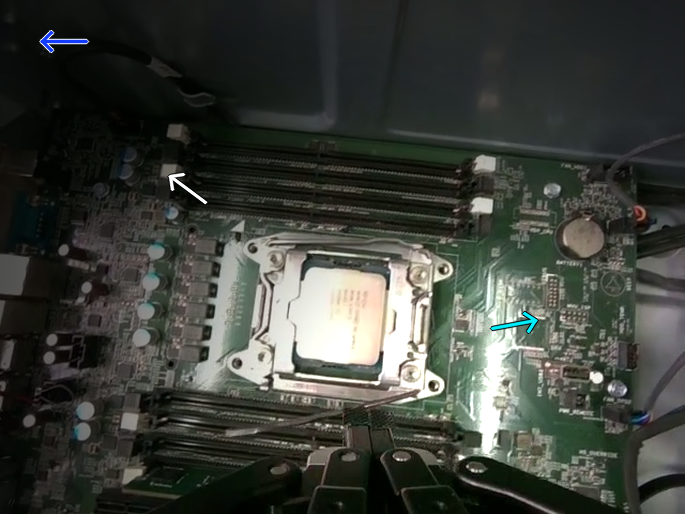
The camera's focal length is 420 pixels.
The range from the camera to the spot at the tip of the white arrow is 7.7 inches.
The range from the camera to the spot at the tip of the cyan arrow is 8.1 inches.
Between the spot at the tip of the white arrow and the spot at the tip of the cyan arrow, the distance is 7.4 inches.
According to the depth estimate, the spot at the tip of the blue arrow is 6.4 inches from the camera.
